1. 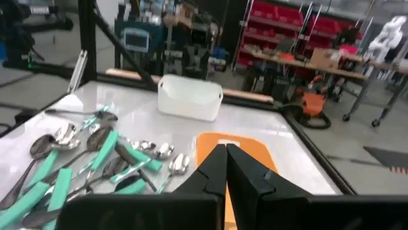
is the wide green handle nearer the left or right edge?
Left.
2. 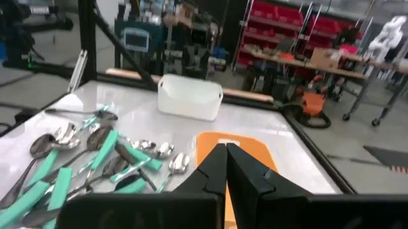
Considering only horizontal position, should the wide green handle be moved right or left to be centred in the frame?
Right.
